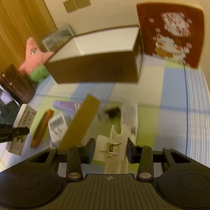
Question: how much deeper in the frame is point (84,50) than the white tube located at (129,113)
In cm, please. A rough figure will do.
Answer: 29

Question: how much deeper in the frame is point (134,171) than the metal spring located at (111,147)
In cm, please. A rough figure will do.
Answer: 7

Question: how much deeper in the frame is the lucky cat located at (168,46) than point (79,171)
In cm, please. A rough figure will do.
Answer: 28

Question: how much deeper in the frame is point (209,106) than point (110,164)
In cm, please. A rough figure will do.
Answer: 12

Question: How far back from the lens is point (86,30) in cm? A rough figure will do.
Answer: 65

